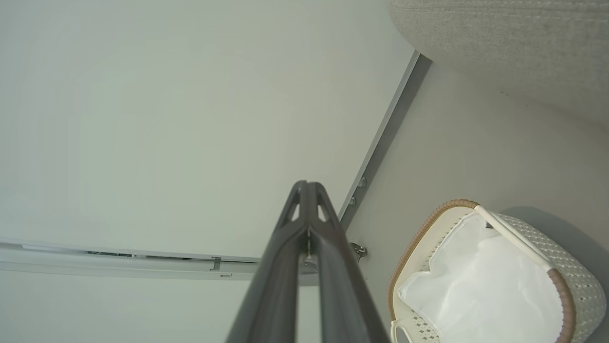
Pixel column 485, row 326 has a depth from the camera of 0.417 m.
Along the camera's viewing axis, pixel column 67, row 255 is 0.772 m out.
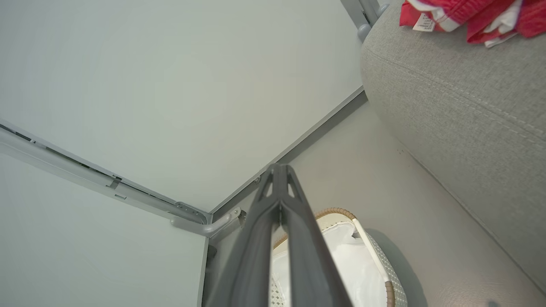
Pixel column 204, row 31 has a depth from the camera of 0.565 m.
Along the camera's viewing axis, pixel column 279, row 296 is 0.541 m out.
